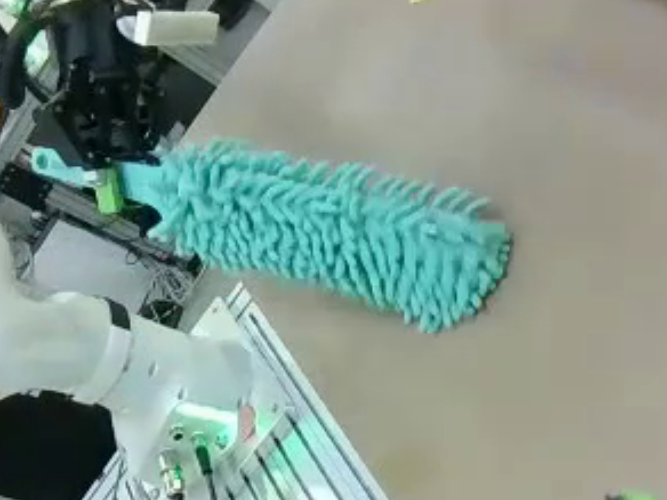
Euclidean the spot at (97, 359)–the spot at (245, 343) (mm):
210
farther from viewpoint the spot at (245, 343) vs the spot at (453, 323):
spot at (245, 343)
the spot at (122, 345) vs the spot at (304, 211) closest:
spot at (304, 211)
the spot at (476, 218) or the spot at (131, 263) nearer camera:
spot at (476, 218)
